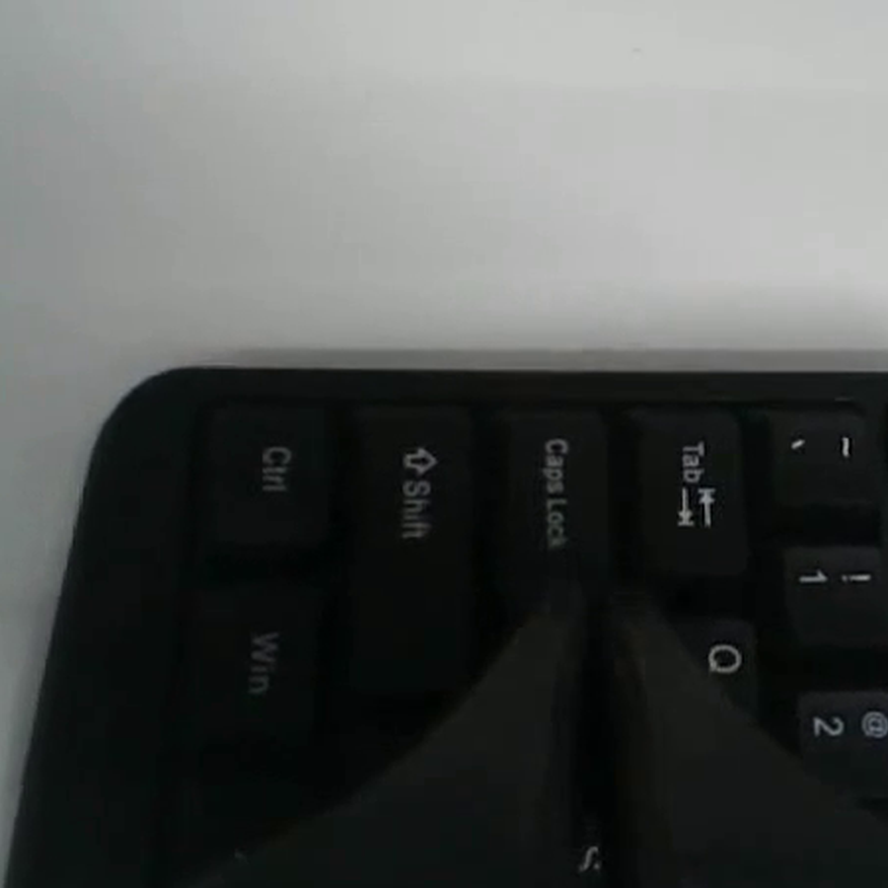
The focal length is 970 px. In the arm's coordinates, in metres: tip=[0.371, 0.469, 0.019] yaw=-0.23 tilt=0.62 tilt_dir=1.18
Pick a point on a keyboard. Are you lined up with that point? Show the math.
Keyboard: pixel (419, 494)
Going straight down, the gripper lands at: (568, 699)
Gap right in the picture ≈ -0.023 m
Gap up in the picture ≈ 0.027 m
Picture right, in the arm's axes = (cos(yaw), sin(yaw)) = (cos(-0.23), sin(-0.23)) = (0.974, -0.228)
Picture up, in the arm's axes = (-sin(yaw), cos(yaw)) = (0.228, 0.974)
Move = gap right × picture right + gap up × picture up = -0.023 × (0.974, -0.228) + 0.027 × (0.228, 0.974) = (-0.016, 0.032) m
New position = tip + move = (0.371, 0.469) + (-0.016, 0.032) = (0.355, 0.501) m
Length of the move = √((-0.016)² + 0.032²) = 0.036 m
Lined up (within 0.02 m)? 0.036 ≥ 0.02, so no
